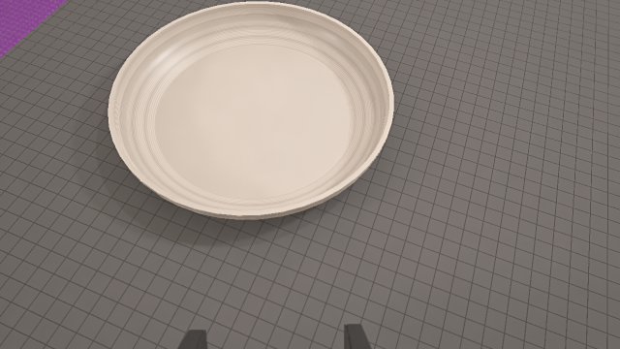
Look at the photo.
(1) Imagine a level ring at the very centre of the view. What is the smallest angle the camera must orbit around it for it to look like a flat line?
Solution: ~58 deg.
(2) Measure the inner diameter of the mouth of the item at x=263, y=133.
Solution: ~6 in.
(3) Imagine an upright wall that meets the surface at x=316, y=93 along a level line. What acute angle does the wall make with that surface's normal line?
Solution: ~0 deg.
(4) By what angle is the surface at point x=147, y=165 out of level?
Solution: ~40 deg.
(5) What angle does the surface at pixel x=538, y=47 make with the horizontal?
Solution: ~0 deg.
